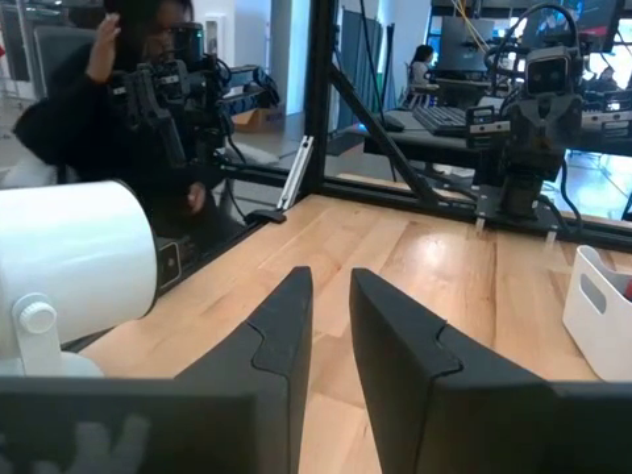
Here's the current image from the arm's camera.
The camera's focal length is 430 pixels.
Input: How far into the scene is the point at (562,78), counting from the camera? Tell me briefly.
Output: The depth is 52.8 cm.
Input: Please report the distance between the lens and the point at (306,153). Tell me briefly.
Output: Close to 77.9 cm.
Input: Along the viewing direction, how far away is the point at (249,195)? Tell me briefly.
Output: 82.5 cm.
